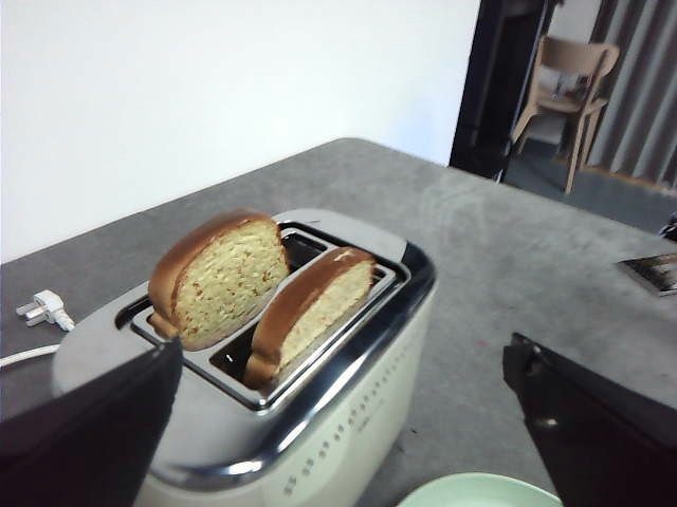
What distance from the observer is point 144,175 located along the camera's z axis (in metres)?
0.734

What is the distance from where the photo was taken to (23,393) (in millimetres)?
457

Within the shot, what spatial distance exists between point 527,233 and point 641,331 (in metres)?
0.240

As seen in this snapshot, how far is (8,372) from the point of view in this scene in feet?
1.562

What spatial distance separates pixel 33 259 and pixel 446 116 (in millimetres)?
1287

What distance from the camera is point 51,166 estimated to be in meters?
0.616

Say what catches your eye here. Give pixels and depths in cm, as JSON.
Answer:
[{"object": "bread", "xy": [220, 276], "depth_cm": 30.2}]

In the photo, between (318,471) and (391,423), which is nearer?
(318,471)

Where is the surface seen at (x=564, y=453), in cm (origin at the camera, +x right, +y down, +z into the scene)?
(4.8, 4.4, 10.6)

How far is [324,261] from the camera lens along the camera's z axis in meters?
0.274

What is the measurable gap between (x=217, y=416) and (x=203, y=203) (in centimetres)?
60.5

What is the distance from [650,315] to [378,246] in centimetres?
46.1

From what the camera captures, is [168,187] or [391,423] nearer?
[391,423]

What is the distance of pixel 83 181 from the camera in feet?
2.162

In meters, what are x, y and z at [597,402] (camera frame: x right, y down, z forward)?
(0.049, 0.029, 0.094)

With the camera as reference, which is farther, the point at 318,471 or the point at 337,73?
the point at 337,73

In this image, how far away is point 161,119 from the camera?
71.8 centimetres

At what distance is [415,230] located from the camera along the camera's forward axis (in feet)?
2.540
